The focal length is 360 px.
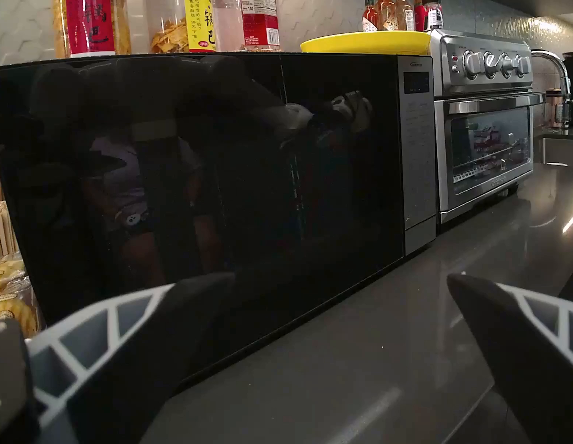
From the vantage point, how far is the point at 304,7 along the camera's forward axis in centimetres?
76.6

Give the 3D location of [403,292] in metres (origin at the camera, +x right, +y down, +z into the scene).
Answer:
(0.150, 0.094, 0.455)

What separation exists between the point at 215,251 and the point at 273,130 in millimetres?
128

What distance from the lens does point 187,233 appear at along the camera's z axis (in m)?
0.32

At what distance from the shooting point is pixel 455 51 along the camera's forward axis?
0.51 metres

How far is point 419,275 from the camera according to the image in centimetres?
49.0

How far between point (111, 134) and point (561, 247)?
0.61 m

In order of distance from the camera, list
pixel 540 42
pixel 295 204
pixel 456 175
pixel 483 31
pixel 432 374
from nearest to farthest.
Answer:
1. pixel 432 374
2. pixel 295 204
3. pixel 456 175
4. pixel 483 31
5. pixel 540 42

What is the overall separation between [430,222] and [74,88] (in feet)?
1.62

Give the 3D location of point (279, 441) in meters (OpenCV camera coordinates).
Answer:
(-0.008, 0.176, 0.285)

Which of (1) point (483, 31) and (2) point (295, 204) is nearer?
(2) point (295, 204)

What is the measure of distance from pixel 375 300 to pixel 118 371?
408 mm

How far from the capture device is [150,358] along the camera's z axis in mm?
85

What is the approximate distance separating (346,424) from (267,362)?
11.0 cm

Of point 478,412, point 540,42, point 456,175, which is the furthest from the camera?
point 540,42

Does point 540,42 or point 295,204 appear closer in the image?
point 295,204

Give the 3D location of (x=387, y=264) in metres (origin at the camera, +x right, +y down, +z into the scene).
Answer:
(0.141, 0.063, 0.497)

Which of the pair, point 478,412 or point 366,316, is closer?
point 478,412

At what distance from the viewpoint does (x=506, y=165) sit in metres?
0.68

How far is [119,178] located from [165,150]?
0.04 metres

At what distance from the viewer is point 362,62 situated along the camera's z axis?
0.40 metres

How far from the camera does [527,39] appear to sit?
1.52 m

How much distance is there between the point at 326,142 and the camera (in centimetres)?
38.9
